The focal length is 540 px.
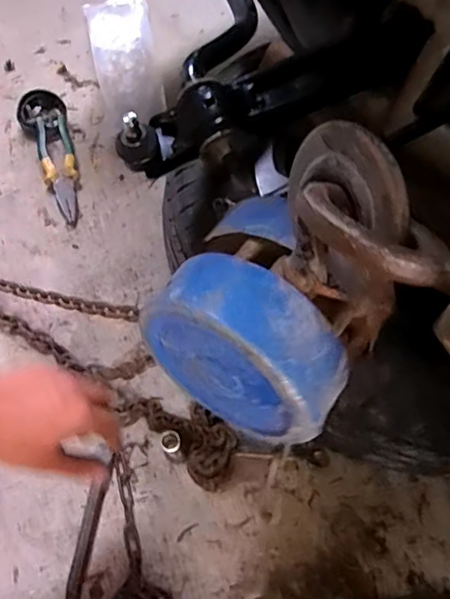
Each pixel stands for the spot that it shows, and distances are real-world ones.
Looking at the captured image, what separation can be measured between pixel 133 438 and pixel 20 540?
16.1 centimetres

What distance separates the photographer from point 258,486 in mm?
634

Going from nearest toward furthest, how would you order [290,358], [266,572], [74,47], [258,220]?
[290,358] → [258,220] → [266,572] → [74,47]

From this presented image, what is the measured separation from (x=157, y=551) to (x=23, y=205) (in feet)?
1.623

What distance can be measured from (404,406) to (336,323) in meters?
0.195

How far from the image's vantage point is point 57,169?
76.3cm

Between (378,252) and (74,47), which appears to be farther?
(74,47)

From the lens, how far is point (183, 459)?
63.2 centimetres

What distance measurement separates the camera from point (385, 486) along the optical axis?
0.673 meters

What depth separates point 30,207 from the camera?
2.477 ft

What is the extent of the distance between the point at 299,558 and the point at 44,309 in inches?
15.94

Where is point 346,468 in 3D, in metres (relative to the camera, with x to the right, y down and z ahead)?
(0.127, 0.186, 0.669)

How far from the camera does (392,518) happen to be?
660 mm

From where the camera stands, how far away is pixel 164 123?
1.697ft

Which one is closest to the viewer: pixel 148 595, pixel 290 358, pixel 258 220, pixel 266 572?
pixel 290 358

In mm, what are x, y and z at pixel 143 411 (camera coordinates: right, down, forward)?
(-102, 129, 640)

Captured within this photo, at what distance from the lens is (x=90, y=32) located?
95.0 centimetres

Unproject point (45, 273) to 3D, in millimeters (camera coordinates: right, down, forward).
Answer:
(-254, -38, 711)

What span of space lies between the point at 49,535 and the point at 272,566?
0.235 m

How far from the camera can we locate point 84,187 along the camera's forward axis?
2.604 feet

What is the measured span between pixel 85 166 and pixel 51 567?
1.825 feet

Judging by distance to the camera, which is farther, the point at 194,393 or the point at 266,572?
the point at 266,572

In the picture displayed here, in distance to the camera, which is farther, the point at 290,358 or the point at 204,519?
the point at 204,519
